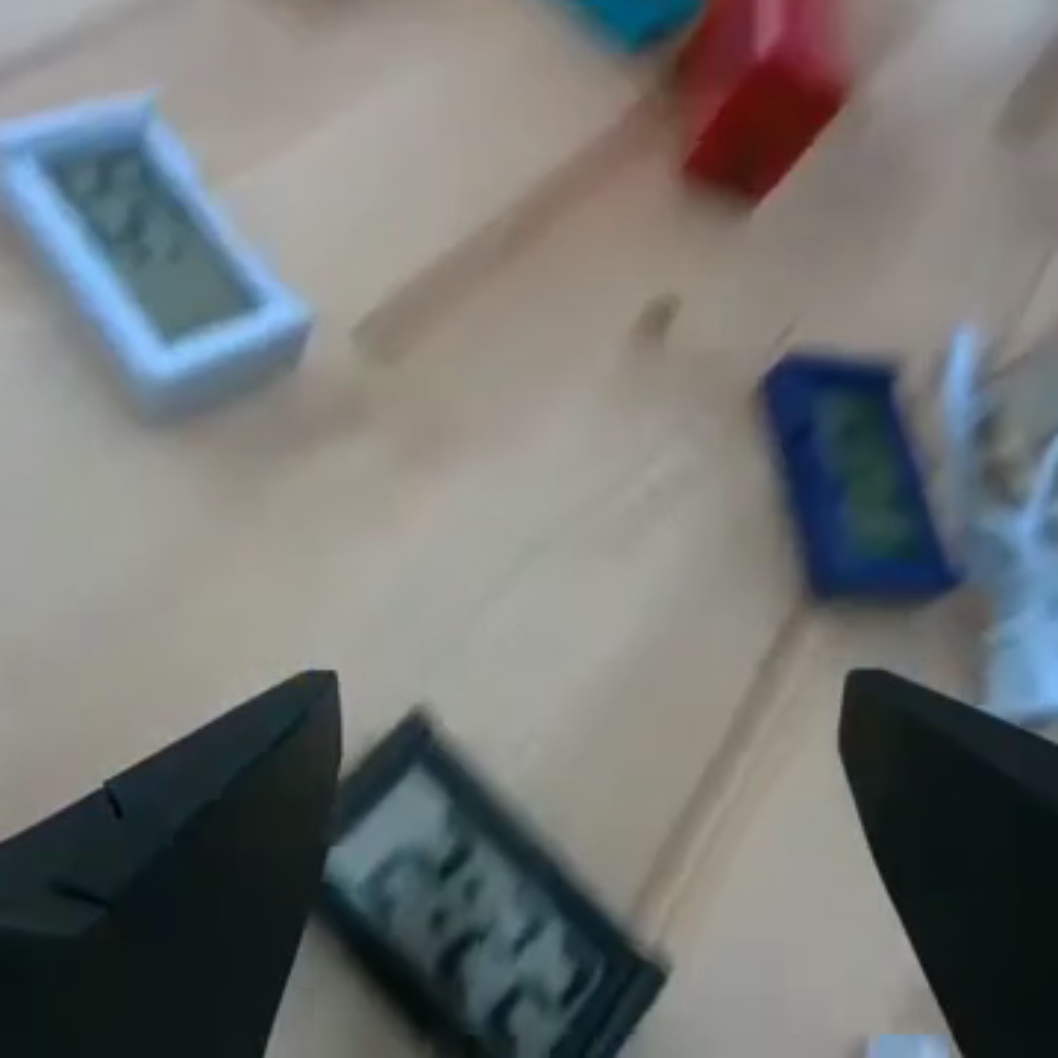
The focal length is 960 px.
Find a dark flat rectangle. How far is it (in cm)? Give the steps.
Position in the image: (480, 912)
Opposite edges: (391, 998), (547, 851)
Span in pixels = sqrt((547 - 391)^2 + (998 - 851)^2) = 214 px
Physical span: about 3.4 cm
Depth = focal length * physical span / span in pixels = 960 * 3.4 / 214 = 15.3 cm
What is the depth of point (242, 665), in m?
0.17
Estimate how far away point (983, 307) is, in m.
0.30
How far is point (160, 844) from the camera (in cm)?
6.5
